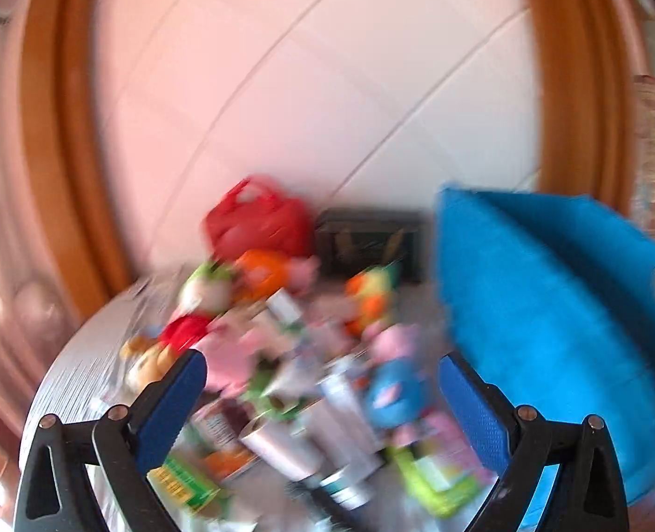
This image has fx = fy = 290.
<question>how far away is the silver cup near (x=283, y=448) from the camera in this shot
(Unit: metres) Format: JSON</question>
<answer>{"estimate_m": 0.299}</answer>
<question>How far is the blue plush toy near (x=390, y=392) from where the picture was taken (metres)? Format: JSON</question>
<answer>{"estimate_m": 0.339}</answer>
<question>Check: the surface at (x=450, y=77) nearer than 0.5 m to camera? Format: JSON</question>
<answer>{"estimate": false}</answer>
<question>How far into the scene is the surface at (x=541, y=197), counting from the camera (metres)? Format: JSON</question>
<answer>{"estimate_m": 0.491}</answer>
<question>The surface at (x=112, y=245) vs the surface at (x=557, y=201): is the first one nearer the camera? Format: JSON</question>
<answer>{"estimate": false}</answer>
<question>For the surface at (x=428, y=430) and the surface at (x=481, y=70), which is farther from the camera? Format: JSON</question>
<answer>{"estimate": "surface at (x=481, y=70)"}</answer>
